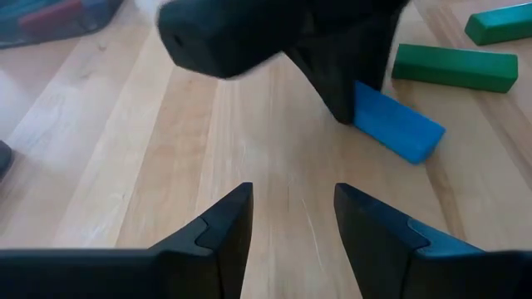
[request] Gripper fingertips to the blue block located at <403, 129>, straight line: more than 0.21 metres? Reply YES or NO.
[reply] NO
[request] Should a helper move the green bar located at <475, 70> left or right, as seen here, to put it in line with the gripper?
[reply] Left
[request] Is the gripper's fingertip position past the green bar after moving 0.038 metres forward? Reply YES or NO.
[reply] NO
